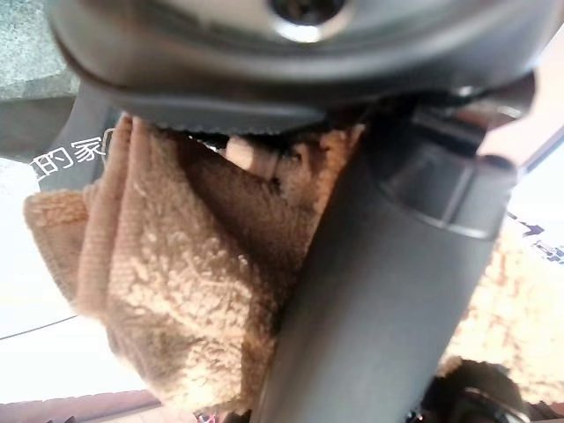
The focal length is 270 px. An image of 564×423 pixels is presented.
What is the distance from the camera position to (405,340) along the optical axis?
6.1 centimetres

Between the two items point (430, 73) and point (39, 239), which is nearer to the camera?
point (430, 73)

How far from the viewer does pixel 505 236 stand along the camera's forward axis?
0.076 metres

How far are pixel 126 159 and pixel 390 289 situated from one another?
0.076 meters

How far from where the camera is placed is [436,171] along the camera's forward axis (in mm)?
52

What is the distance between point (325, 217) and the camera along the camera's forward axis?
6.8cm

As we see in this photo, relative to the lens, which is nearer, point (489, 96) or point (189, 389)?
point (489, 96)

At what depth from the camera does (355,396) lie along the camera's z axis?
6.5cm

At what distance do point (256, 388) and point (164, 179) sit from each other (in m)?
0.069

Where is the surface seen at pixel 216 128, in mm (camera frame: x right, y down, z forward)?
(-19, -23, 66)

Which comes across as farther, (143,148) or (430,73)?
(143,148)

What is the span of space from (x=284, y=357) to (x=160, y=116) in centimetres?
6.9

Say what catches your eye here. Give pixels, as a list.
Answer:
- cloth [177, 292]

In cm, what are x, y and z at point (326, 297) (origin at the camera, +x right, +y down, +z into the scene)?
(0.8, 1.8, 6.4)

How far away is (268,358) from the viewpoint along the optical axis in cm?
8.0

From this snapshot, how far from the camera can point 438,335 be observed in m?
0.061

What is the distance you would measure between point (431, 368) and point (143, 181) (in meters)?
0.087

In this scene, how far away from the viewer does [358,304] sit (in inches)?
2.38
